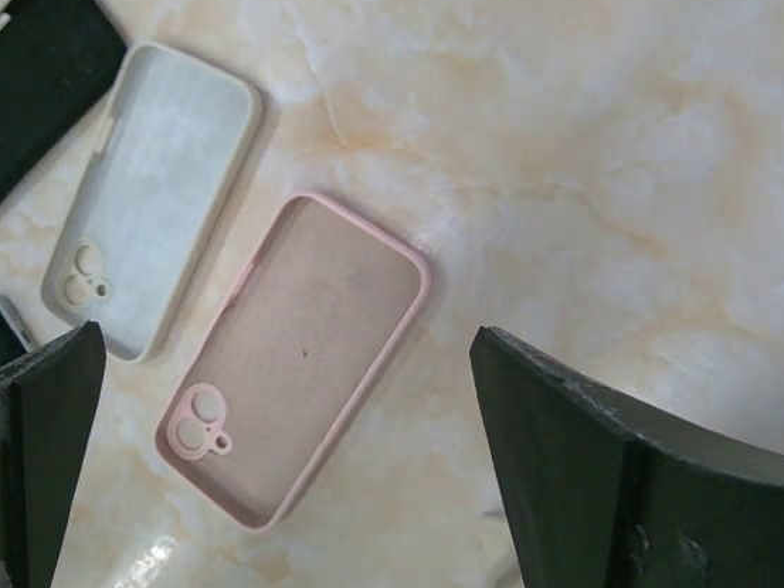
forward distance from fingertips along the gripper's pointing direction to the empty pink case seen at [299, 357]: 6.7 cm
